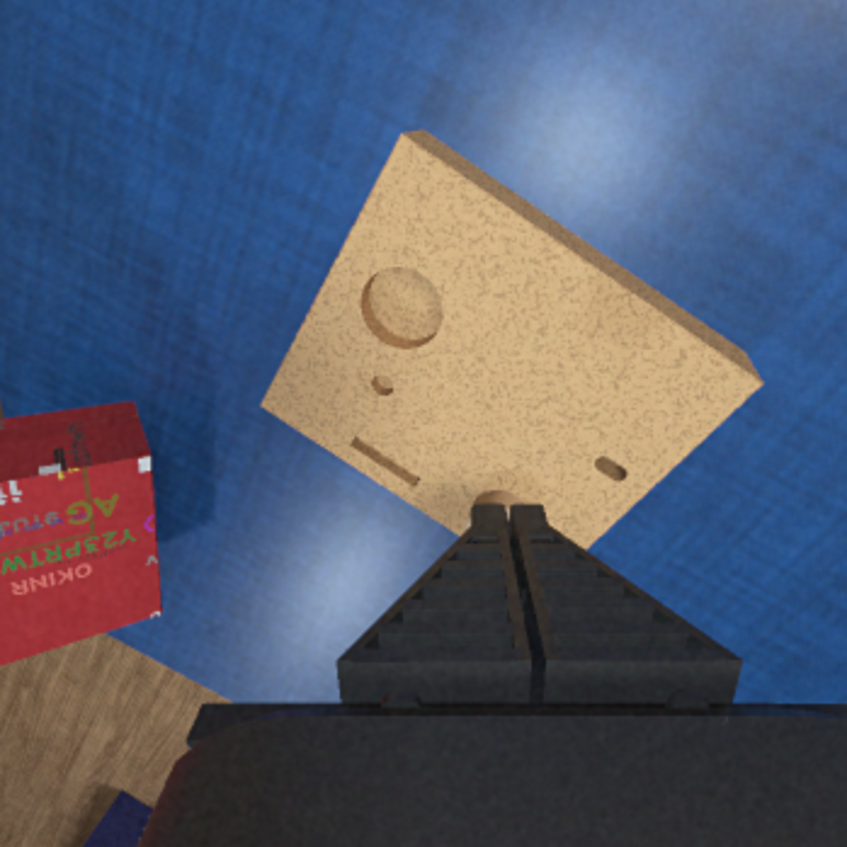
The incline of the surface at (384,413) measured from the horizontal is 0 deg.
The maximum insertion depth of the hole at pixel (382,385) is 4 millimeters.
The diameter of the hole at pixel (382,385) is 6 millimeters.
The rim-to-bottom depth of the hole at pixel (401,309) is 7 millimeters.
